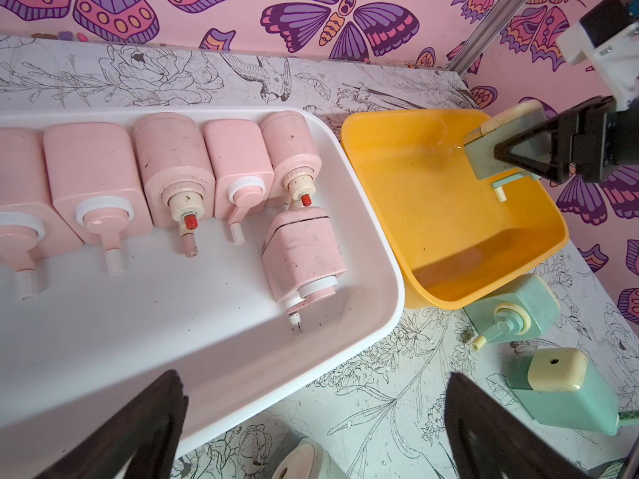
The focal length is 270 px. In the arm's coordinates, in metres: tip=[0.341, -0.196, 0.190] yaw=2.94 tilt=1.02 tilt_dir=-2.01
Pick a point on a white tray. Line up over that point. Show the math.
White tray: pixel (49, 360)
Spot straight below the gripper: (259, 390)
Gap right in the image ~ -0.148 m
Gap up in the image ~ 0.019 m
Image right, in the arm's axes = (cos(yaw), sin(yaw)) = (cos(2.94), sin(2.94)) = (-0.980, 0.200)
Image up, in the arm's axes = (-sin(yaw), cos(yaw)) = (-0.200, -0.980)
Move = gap right * image right + gap up * image up = -0.148 * (-0.980, 0.200) + 0.019 * (-0.200, -0.980) = (0.141, -0.048) m
Goal = tip + move = (0.341, -0.196) + (0.141, -0.048) = (0.482, -0.244) m
Distance to move = sqrt(0.141**2 + (-0.048)**2) = 0.149 m
Lined up before moving (within 0.02 m)? 0.149 >= 0.02, so no
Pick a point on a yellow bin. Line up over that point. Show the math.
Yellow bin: pixel (465, 242)
Spot straight below the gripper: (259, 390)
Gap right in the image ~ 0.310 m
Gap up in the image ~ 0.190 m
Image right, in the arm's axes = (cos(yaw), sin(yaw)) = (cos(2.94), sin(2.94)) = (-0.980, 0.200)
Image up, in the arm's axes = (-sin(yaw), cos(yaw)) = (-0.200, -0.980)
Move = gap right * image right + gap up * image up = 0.310 * (-0.980, 0.200) + 0.190 * (-0.200, -0.980) = (-0.342, -0.124) m
Goal = tip + move = (0.341, -0.196) + (-0.342, -0.124) = (-0.001, -0.320) m
Distance to move = sqrt((-0.342)**2 + (-0.124)**2) = 0.364 m
Lined up before moving (within 0.02 m)? 0.364 >= 0.02, so no
